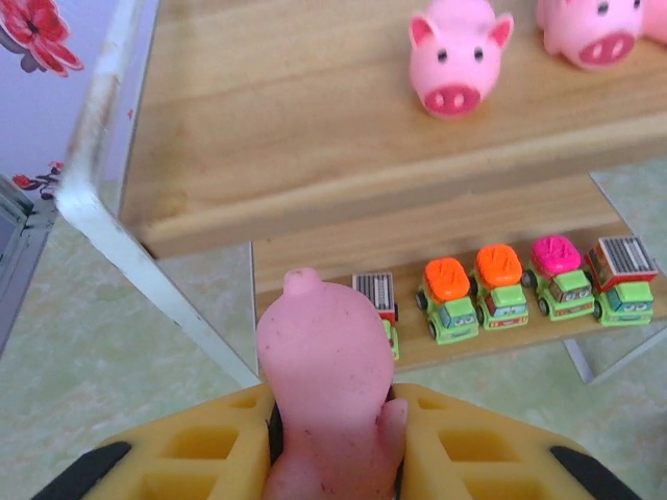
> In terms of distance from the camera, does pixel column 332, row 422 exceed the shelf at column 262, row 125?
nope
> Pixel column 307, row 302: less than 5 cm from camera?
nope
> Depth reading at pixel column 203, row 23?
approx. 20.8 cm
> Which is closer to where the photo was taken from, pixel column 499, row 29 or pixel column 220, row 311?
pixel column 499, row 29
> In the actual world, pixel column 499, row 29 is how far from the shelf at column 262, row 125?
approx. 8.7 cm
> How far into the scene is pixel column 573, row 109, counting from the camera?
approx. 14.1 cm
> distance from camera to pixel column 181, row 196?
approx. 13.9 cm
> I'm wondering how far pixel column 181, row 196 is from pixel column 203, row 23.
approx. 12.1 cm
